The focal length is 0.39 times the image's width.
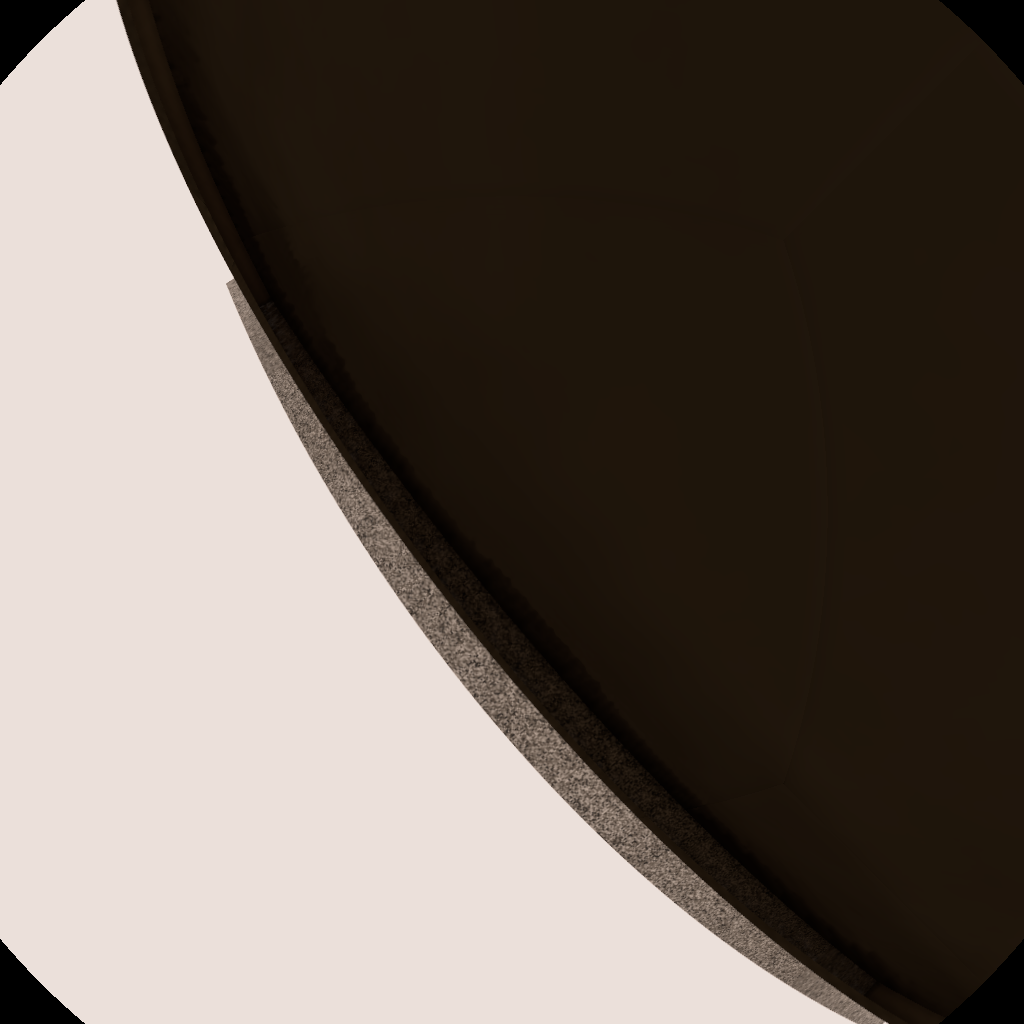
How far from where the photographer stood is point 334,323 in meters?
0.603

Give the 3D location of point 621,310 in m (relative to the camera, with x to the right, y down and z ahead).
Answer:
(0.038, -0.069, 0.123)

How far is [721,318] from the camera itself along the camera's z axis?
0.305ft

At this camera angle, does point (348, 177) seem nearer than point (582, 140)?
No

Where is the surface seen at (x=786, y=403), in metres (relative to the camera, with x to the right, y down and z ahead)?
(0.077, -0.030, 0.092)

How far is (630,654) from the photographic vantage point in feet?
1.241

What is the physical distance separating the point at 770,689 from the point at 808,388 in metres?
0.183

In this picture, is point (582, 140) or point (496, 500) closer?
point (582, 140)

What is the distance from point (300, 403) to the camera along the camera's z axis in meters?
1.674

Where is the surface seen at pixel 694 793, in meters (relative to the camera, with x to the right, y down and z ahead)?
(0.368, 0.568, 0.613)

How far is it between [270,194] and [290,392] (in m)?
1.480

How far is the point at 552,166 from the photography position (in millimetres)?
97

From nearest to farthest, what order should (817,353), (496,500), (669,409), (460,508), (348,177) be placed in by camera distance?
(817,353), (669,409), (348,177), (496,500), (460,508)

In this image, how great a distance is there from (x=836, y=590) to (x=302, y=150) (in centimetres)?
48.3

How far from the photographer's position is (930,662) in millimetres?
77

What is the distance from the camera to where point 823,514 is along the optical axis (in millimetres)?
100

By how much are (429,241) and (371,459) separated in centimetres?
142.7

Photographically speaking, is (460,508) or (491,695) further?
(491,695)

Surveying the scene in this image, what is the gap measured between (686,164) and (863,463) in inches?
3.54

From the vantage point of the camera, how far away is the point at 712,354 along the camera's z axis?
10.4cm

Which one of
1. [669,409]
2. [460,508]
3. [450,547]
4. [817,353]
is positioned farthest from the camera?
[450,547]

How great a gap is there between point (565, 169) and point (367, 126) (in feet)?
0.512

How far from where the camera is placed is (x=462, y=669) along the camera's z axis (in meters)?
1.186
